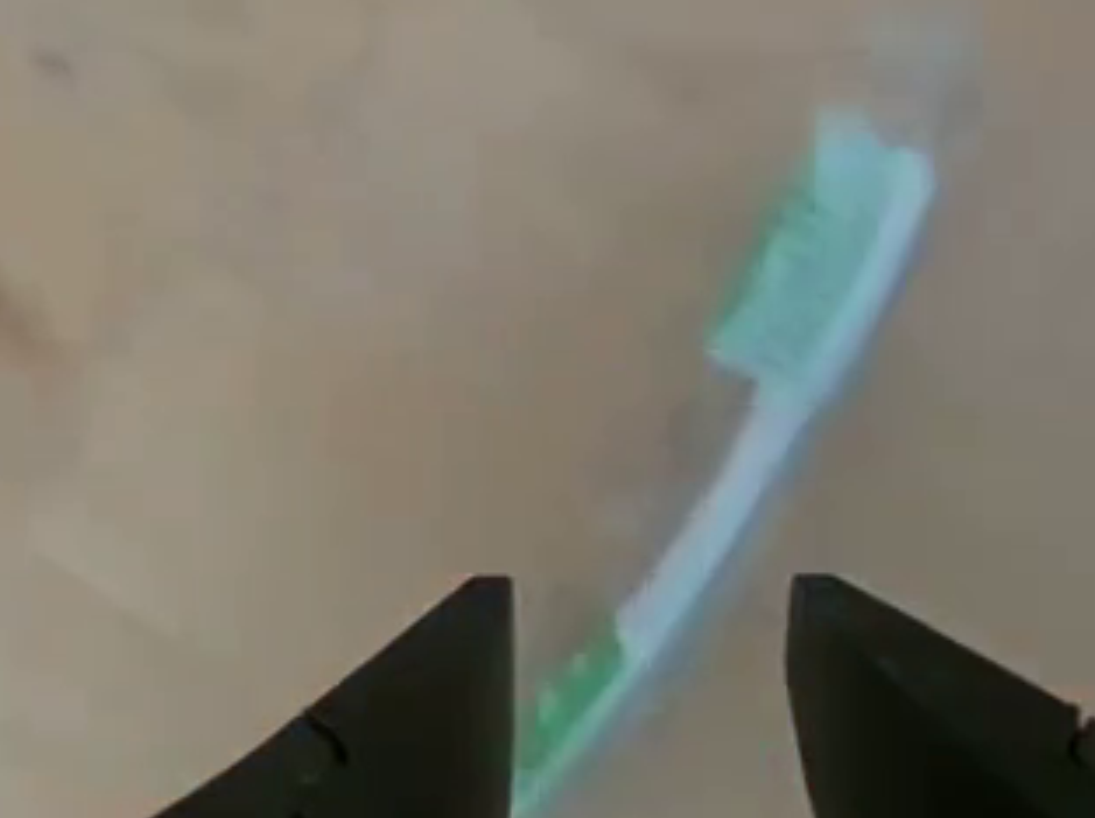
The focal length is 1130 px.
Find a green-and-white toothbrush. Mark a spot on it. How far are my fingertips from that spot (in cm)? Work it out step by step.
Where the fingertips would meet: at (650, 619), depth ≈ 10.9 cm
Green-and-white toothbrush: at (774, 421), depth ≈ 15.0 cm
Forward = object depth - fingertip depth = 15.0 - 10.9 = 4.1 cm
Right of the fingertips ≈ 2.1 cm
Down from the fingertips ≈ -1.9 cm
Distance = √(forward² + right² + down²) = √(4.1² + 2.1² + (-1.9)²) = 5.0 cm
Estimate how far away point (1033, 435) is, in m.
0.148
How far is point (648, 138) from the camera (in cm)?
14.7
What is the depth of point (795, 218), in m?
0.147
